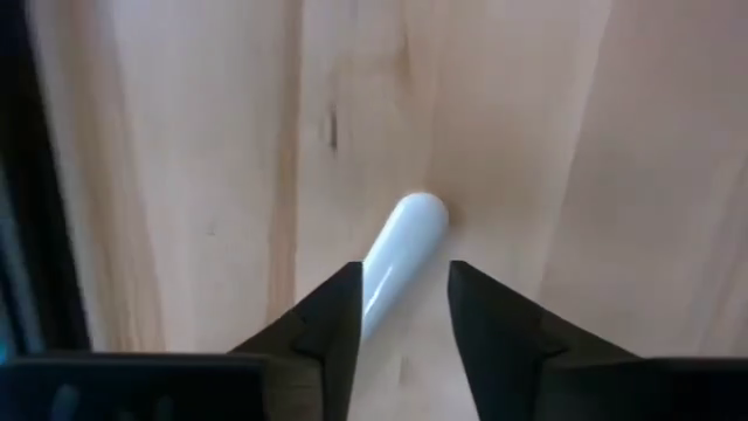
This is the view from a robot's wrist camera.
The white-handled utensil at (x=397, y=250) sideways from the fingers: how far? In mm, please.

3 to the left

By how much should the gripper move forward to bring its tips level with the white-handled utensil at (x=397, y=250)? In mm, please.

12

